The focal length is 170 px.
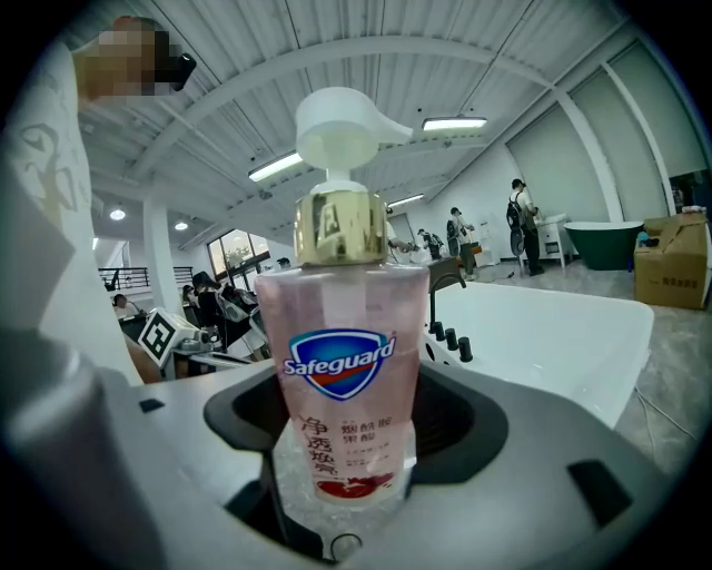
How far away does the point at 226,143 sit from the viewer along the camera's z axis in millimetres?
1373

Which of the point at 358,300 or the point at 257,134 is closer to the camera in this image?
the point at 358,300

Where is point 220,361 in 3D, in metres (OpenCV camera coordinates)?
(-0.196, 0.122, 0.194)

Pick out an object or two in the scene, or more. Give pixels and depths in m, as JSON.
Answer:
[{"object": "pink pump bottle", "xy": [343, 379], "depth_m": 0.069}]

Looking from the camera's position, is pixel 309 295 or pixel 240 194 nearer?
pixel 309 295

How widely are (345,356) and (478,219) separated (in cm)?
543.8

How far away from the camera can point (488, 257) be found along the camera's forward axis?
3782mm

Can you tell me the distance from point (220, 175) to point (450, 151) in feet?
15.082

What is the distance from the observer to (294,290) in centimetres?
6.6

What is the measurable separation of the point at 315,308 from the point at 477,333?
2.742 feet

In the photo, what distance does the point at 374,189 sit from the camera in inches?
168.18

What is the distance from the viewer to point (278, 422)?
75 millimetres

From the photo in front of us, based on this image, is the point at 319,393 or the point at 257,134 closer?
the point at 319,393

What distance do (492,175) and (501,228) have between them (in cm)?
131.2

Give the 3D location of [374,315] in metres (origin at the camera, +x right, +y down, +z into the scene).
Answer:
(0.008, 0.016, 0.069)

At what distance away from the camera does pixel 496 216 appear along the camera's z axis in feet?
10.775

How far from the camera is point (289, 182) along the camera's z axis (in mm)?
2680

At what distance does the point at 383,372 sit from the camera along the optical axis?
0.240 feet
